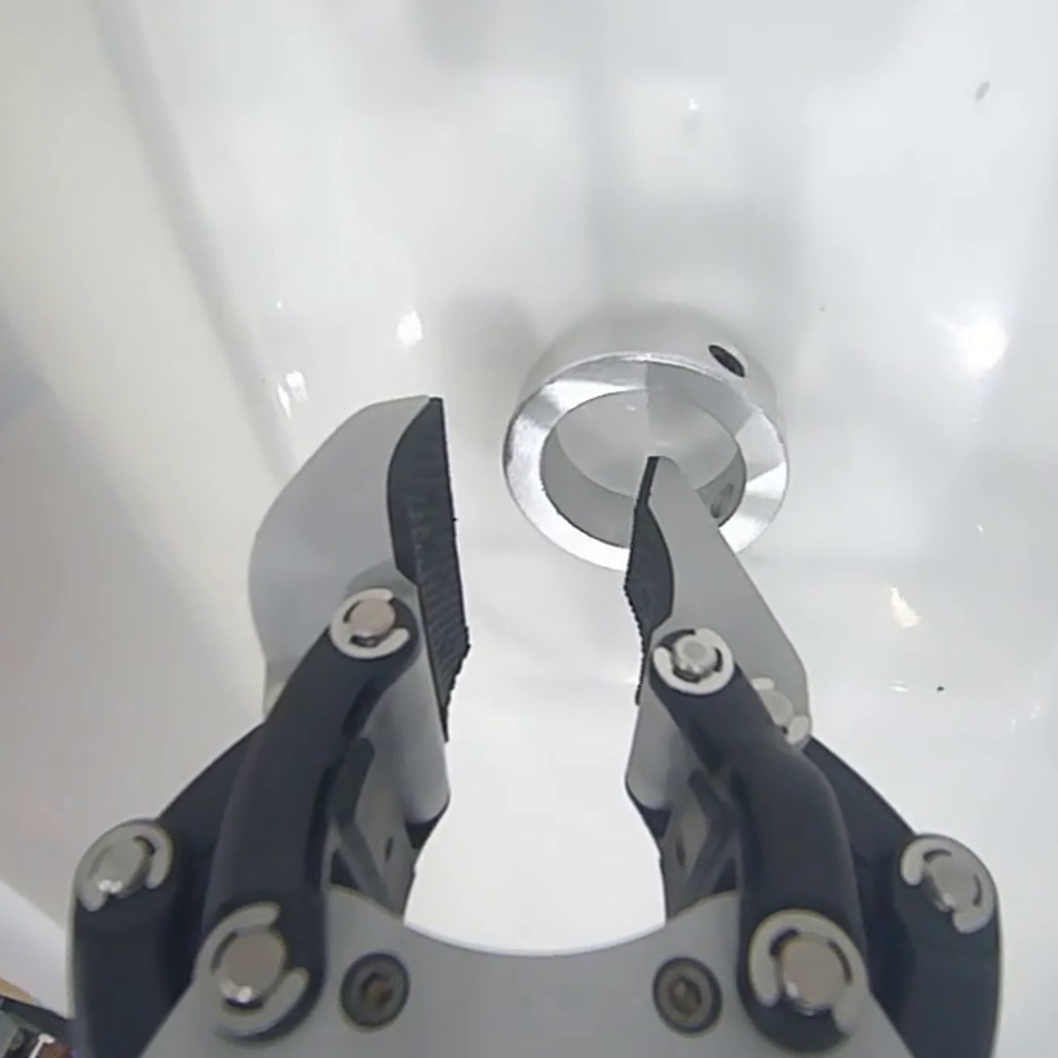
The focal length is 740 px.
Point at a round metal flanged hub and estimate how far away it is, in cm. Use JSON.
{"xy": [629, 385], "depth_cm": 12.3}
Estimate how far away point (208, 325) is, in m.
0.143
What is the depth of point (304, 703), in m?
0.082
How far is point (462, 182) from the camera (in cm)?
11.5
